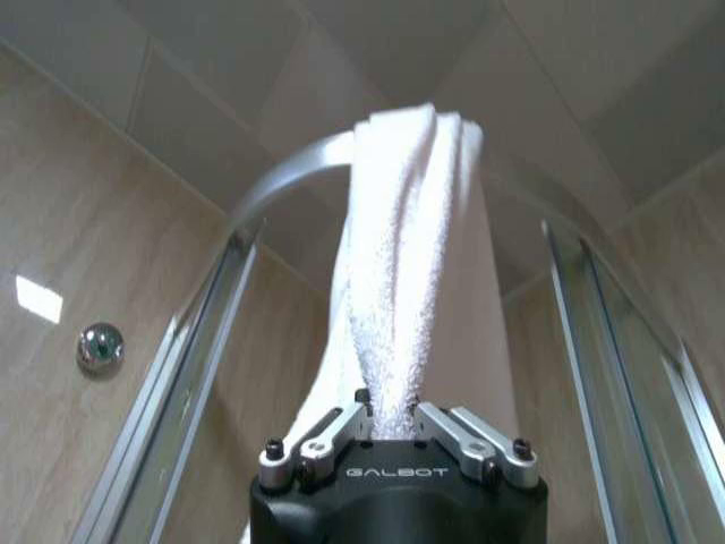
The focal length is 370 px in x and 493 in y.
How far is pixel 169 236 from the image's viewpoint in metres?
1.075

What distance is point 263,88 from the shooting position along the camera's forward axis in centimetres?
95.4

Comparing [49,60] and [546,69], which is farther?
[49,60]

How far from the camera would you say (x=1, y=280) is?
79.8 cm

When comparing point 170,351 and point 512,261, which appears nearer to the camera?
point 170,351

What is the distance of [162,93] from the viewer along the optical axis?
0.992 metres

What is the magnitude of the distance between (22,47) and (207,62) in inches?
19.79

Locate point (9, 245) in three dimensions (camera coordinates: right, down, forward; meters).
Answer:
(-0.808, -0.051, 0.830)

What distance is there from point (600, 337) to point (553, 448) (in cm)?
49.8

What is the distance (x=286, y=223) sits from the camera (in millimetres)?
1208

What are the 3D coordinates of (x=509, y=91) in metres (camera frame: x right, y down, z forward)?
(0.344, -0.333, 0.888)

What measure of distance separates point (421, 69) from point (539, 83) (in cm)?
27.8

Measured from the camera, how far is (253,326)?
3.788 ft

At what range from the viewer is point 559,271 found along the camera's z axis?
0.605 m

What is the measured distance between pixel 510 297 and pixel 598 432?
0.830 m

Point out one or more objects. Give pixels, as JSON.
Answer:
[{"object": "towel", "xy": [402, 285]}]

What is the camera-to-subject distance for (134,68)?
96.2 centimetres

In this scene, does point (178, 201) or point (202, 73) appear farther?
point (178, 201)
